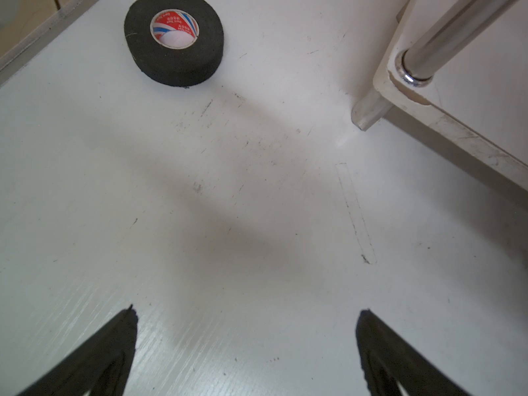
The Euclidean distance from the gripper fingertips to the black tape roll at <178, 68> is 8 inches.
